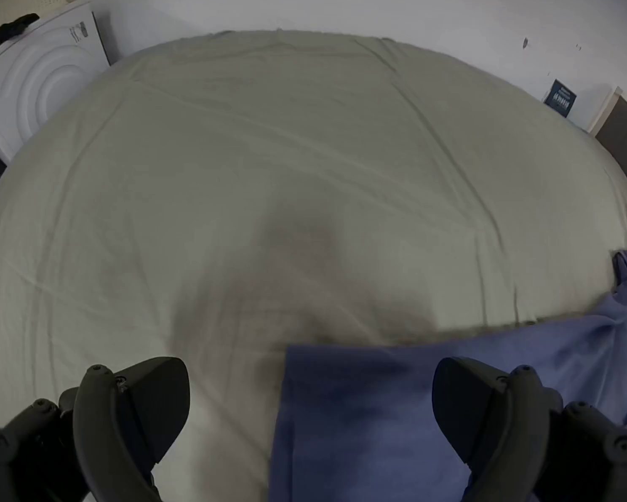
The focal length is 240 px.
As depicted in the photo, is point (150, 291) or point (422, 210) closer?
point (150, 291)

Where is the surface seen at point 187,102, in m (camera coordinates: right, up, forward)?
(-0.155, 0.183, 0.231)

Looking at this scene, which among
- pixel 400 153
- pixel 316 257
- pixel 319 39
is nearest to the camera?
pixel 316 257

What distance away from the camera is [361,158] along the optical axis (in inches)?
7.26

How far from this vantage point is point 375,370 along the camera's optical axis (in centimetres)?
11.1

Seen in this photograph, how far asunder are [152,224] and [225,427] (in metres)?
0.14

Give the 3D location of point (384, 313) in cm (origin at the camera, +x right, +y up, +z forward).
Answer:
(3.9, -3.5, 12.6)

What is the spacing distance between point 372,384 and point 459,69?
27.08 inches

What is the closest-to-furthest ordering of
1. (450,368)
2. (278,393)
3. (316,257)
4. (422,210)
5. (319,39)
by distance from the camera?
1. (450,368)
2. (278,393)
3. (316,257)
4. (422,210)
5. (319,39)

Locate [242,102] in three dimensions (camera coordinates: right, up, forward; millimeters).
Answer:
(-79, 165, 226)

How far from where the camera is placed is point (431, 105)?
0.26 m

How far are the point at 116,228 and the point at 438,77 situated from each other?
1.753 feet

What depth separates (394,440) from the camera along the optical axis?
9.3 centimetres

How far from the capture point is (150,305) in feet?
0.39

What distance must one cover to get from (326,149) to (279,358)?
0.16m

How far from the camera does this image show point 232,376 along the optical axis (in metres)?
0.11

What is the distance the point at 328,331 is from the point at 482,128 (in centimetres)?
32.8

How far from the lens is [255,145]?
187 mm

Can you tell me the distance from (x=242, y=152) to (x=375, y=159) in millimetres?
111

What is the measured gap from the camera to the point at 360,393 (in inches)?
4.15

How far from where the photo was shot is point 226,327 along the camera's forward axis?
11.8 centimetres

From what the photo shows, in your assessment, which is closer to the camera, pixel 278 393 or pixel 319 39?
pixel 278 393

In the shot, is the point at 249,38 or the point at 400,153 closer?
the point at 400,153
